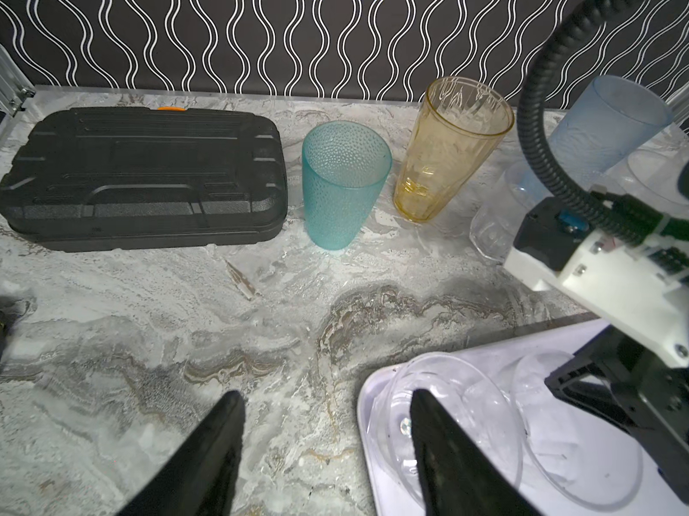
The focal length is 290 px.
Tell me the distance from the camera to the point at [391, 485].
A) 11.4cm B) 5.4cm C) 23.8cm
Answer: C
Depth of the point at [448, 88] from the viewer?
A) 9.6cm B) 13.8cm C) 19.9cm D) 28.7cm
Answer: D
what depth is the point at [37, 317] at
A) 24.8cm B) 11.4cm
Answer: A
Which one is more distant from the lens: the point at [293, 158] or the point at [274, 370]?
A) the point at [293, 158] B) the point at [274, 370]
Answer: A
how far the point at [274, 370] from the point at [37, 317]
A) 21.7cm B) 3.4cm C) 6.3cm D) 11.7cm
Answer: A
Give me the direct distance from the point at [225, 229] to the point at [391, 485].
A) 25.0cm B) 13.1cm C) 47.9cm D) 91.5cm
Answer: A
